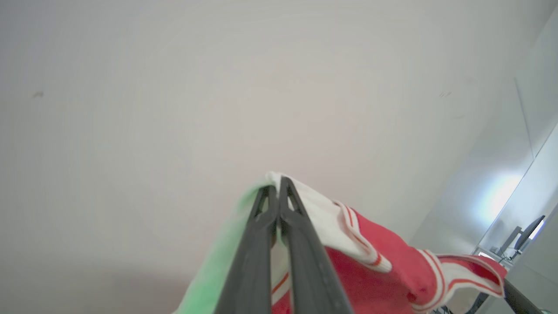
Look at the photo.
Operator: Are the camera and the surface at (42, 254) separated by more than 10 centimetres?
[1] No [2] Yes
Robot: [2] Yes
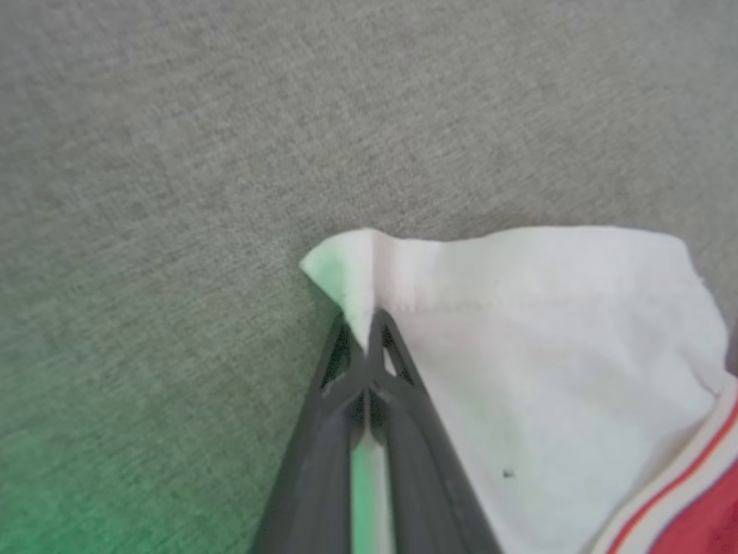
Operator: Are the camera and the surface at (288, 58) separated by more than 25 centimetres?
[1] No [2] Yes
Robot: [1] No
